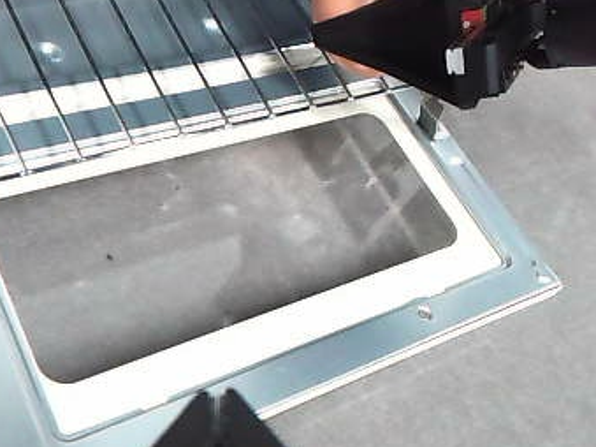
<question>How big is the depth gap between the surface at (493, 185) and the surface at (51, 328)?</question>
<answer>0.161 meters</answer>
<question>How far is the surface at (245, 405) from where the picture was taken?</question>
<answer>0.115 meters</answer>
<question>Please tell me the depth of the surface at (164, 256) as seen from the camera.</question>
<answer>0.392 meters</answer>
